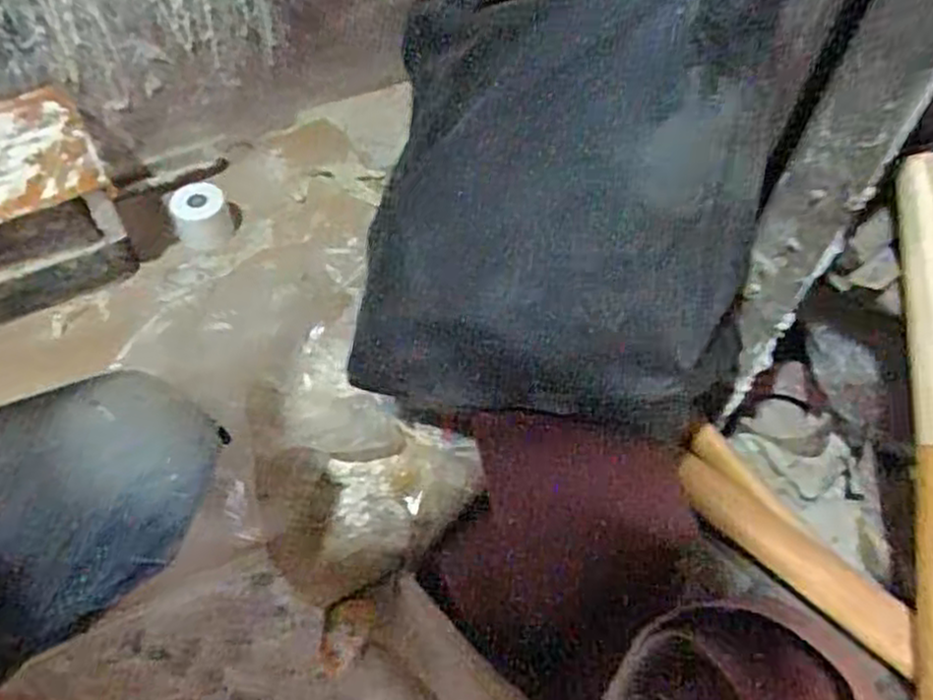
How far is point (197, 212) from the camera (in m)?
0.863
